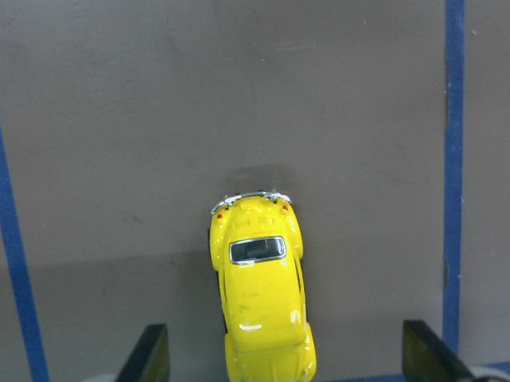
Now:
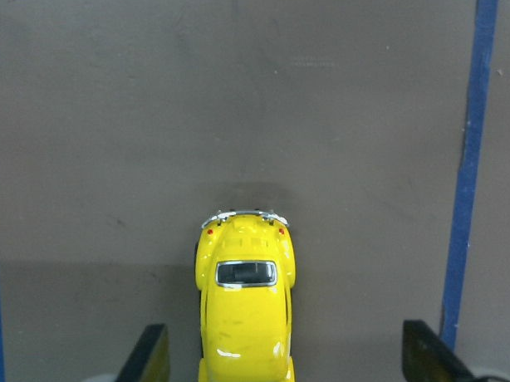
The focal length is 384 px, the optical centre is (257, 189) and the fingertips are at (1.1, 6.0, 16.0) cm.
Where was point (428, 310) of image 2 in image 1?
[431, 266]
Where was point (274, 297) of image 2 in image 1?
[285, 269]
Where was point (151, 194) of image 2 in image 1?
[161, 189]
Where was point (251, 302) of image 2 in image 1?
[264, 275]
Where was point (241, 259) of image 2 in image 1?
[251, 237]
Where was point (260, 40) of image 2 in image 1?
[243, 32]
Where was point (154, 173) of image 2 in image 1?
[161, 168]
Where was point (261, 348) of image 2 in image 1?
[279, 315]
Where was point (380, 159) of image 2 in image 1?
[370, 129]
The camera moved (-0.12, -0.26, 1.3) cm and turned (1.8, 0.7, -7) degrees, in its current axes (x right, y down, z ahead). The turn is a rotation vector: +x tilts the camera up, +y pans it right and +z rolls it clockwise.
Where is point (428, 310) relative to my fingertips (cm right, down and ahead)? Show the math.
Same point in image 1: (431, 266)
Lens distortion: small
Without the rotation = (431, 266) rotated by (-1.8, -0.7, 7) degrees = (415, 299)
Shift in x = 415 - 428 = -13 px
Pixels from centre = 415 - 257 = 158 px
Depth = (focal length * move right - pixels from centre * move ahead) / shift = (384 * (-0.12) - 158 * 1.3) / (-13) = (-46.08 - 205.4) / (-13) = -251.48 / (-13) = 19.3 cm
Right of the camera = (x - centre x) * depth / focal length = (428 - 257) * 19.3 / 384 = 8.6 cm
Down from the camera = (y - centre y) * depth / focal length = (310 - 189) * 19.3 / 384 = 6.1 cm
From the fingertips = (right, down, depth) - fingertips = (8.6, 6.1, 19.3) - (1.1, 6.0, 16.0) = (7.5, 0.1, 3.3) cm
Between the fingers? no
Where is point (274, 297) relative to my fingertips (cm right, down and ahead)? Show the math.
Same point in image 1: (285, 269)
Lens distortion: small
Without the rotation = (285, 269) rotated by (-1.8, -0.7, 7) degrees = (270, 284)
Shift in y = 284 - 297 = -13 px
Pixels from centre = 284 - 189 = 95 px
Depth = (focal length * move down - pixels from centre * move ahead) / shift = (384 * (-0.26) - 95 * 1.3) / (-13) = (-99.84 - 123.5) / (-13) = -223.34 / (-13) = 17.2 cm
Right of the camera = (x - centre x) * depth / focal length = (274 - 257) * 17.2 / 384 = 0.8 cm
Down from the camera = (y - centre y) * depth / focal length = (297 - 189) * 17.2 / 384 = 4.8 cm
From the fingertips = (right, down, depth) - fingertips = (0.8, 4.8, 17.2) - (1.1, 6.0, 16.0) = (-0.3, -1.2, 1.2) cm
Between the fingers? maybe
